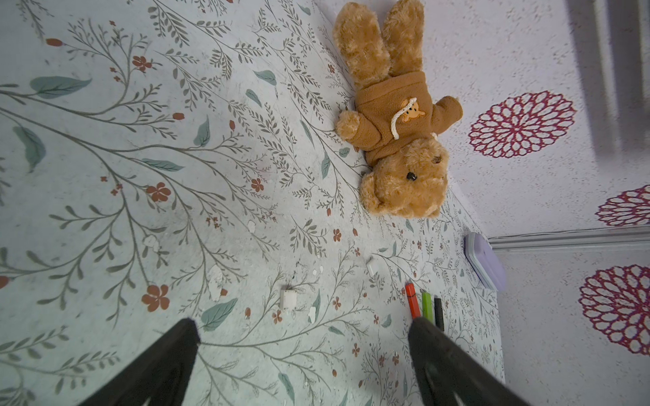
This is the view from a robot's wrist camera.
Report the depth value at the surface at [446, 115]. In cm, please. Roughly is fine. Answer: roughly 36 centimeters
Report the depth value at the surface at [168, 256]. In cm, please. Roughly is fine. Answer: roughly 18 centimeters
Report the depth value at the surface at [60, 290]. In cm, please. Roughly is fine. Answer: roughly 14 centimeters
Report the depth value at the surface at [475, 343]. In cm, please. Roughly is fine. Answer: roughly 52 centimeters
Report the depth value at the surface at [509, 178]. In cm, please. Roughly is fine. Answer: roughly 62 centimeters
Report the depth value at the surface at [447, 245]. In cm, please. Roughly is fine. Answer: roughly 51 centimeters
